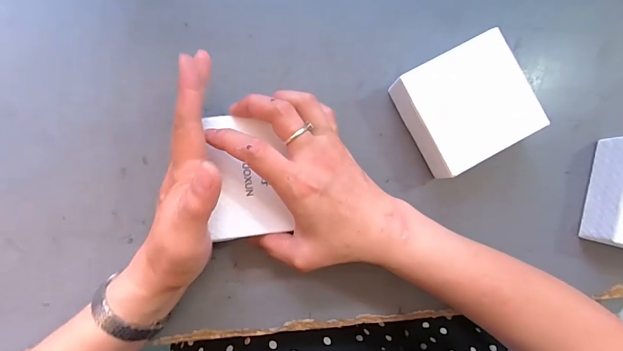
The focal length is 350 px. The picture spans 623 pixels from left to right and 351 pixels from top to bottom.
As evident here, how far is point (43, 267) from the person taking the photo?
28.6 cm

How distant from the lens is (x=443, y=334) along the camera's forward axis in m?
0.411

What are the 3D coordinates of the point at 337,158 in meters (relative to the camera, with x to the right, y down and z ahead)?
(0.019, -0.012, 0.249)

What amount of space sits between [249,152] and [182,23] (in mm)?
156

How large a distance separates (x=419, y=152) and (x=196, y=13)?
0.758 ft

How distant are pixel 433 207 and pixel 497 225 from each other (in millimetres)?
62

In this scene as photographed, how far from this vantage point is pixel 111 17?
0.299 metres

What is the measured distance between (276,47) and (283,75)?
0.087ft

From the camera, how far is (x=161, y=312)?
0.256 metres

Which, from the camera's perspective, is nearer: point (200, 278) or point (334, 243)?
point (334, 243)

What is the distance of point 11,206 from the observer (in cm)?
28.9

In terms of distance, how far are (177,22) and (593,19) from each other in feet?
1.239

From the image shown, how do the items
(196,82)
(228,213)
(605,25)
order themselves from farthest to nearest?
(605,25)
(228,213)
(196,82)

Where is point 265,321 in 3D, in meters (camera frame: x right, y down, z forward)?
(-0.039, 0.124, 0.298)

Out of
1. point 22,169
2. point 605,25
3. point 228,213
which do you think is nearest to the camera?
point 228,213

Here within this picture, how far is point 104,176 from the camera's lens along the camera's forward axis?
0.968 feet

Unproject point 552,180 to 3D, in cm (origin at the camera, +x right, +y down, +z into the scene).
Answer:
(21.8, 0.5, 31.7)

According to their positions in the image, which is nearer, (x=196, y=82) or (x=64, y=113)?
(x=196, y=82)

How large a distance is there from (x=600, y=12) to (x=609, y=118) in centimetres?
10.0

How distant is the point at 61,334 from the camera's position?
9.59 inches

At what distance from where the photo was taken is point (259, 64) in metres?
0.312

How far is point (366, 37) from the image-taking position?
31.1 cm

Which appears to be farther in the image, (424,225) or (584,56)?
(584,56)
